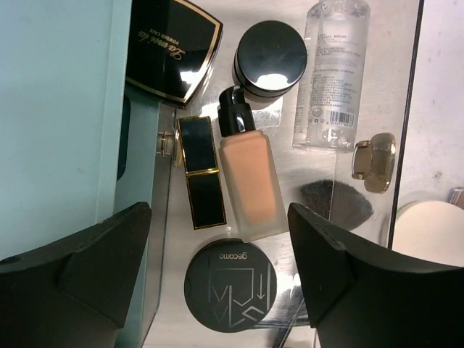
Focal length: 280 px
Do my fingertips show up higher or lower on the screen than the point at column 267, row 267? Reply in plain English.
In the image, the fingertips appear higher than the point at column 267, row 267.
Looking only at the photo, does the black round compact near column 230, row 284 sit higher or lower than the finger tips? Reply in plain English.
The black round compact near column 230, row 284 is lower in the photo.
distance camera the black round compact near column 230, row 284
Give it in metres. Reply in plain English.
Judging by eye, the black round compact near column 230, row 284 is 0.185 m from the camera.
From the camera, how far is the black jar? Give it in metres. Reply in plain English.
Measured from the camera, the black jar is 0.177 m away.
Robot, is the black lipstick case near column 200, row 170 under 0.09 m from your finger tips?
Yes.
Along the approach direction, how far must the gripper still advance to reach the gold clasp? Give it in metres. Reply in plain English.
Along where the gripper points, the separation between its tips and the gold clasp is 0.035 m.
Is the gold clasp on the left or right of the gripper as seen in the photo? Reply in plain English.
To bring the tool in line with the gold clasp, nudge it right.
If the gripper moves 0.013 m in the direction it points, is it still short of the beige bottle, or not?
Yes.
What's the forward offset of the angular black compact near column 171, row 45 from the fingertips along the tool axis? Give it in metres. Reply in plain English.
In the gripper's forward direction, the gap from the tips to the angular black compact near column 171, row 45 measures 0.101 m.
